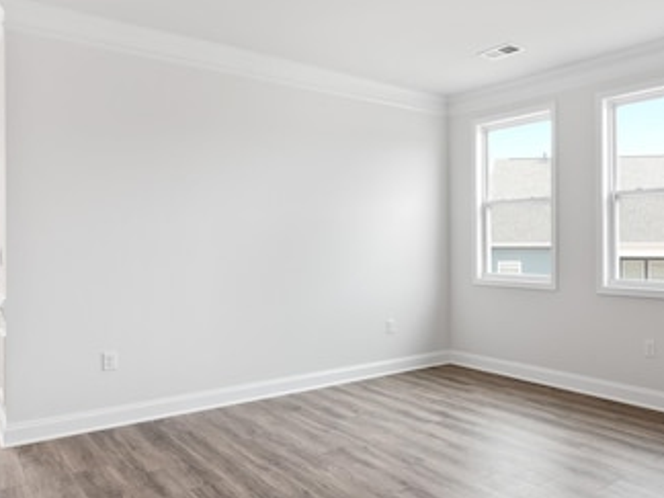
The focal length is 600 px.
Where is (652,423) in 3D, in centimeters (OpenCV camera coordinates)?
(221, 121, 383)

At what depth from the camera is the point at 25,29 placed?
13.9 ft

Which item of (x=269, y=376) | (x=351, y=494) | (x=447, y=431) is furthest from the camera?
(x=269, y=376)

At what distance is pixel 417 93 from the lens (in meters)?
5.93

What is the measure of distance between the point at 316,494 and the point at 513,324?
2981mm

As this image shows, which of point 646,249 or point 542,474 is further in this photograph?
point 646,249

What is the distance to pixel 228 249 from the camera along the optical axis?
4.98 m

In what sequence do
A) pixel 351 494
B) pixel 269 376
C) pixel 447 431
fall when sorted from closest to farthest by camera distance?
1. pixel 351 494
2. pixel 447 431
3. pixel 269 376

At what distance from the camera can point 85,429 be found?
14.5 feet

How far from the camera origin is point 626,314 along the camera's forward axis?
4.40 metres

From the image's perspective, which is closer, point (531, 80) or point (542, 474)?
point (542, 474)

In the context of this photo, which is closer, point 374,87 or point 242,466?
point 242,466

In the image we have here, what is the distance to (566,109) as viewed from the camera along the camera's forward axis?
16.1ft

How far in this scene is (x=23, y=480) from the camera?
3.61 meters

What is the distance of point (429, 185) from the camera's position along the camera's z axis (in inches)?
238

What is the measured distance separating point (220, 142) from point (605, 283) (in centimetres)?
325

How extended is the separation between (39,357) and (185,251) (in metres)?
1.14

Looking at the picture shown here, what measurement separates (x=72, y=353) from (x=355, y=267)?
2.30 metres

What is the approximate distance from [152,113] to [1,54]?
92 centimetres

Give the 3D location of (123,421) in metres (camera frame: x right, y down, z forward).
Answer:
(-1.39, 1.20, 4.55)

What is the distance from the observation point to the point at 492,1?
3.64 m

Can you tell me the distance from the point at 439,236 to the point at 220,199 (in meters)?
2.30

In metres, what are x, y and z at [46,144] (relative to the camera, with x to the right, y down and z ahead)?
(-1.78, -0.67, 4.33)
